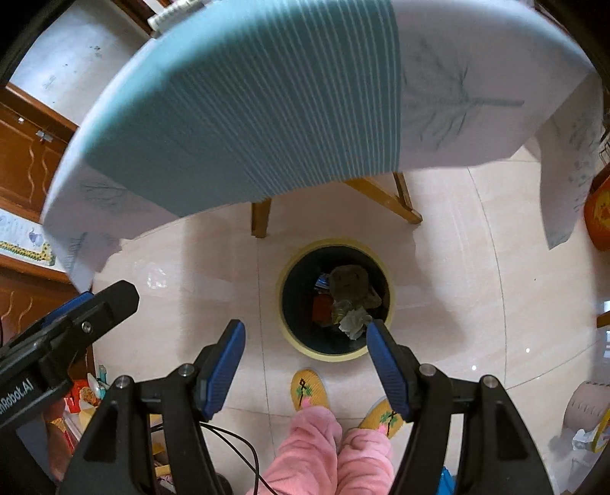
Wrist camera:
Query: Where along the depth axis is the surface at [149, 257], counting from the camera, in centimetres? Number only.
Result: 96.4
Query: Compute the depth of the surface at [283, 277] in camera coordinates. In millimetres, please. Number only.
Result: 459
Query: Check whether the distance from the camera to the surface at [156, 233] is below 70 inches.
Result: yes
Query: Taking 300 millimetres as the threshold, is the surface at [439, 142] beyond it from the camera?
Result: no
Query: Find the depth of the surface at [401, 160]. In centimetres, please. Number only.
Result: 14.9
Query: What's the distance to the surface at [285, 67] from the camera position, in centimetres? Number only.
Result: 8.0
